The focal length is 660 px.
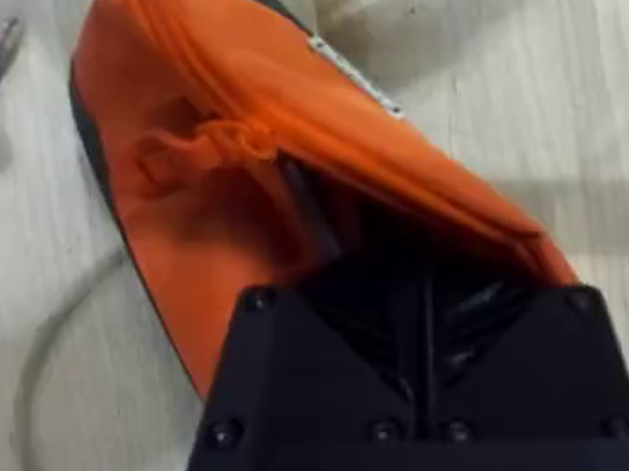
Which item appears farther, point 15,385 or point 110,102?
point 15,385

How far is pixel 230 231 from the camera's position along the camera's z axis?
209 millimetres

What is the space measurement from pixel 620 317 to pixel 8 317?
0.227 metres

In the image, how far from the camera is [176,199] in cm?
21.2

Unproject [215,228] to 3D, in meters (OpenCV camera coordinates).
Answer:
(-0.030, -0.002, 0.209)

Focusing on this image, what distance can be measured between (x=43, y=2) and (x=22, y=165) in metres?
0.059

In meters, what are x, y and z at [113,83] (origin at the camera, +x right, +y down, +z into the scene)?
(-0.060, -0.046, 0.208)

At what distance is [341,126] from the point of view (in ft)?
0.572

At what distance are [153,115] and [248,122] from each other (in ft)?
0.128

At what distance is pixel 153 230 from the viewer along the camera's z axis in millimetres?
216

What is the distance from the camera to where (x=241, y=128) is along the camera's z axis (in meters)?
0.179

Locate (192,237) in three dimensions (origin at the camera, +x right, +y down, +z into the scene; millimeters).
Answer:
(-37, 0, 212)

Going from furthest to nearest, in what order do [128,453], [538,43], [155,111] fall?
1. [128,453]
2. [538,43]
3. [155,111]

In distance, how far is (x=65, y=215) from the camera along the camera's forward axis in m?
0.252

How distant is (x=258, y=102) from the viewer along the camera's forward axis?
0.177 metres

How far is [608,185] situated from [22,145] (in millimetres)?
216

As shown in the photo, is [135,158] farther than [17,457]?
No

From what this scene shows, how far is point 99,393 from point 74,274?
44mm

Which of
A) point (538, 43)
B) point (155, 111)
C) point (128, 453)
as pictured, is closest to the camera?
point (155, 111)

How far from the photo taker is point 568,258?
0.794 feet

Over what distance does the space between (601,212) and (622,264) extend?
0.87 inches

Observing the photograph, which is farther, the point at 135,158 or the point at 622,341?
the point at 622,341

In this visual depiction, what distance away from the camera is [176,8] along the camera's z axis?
18.6 cm
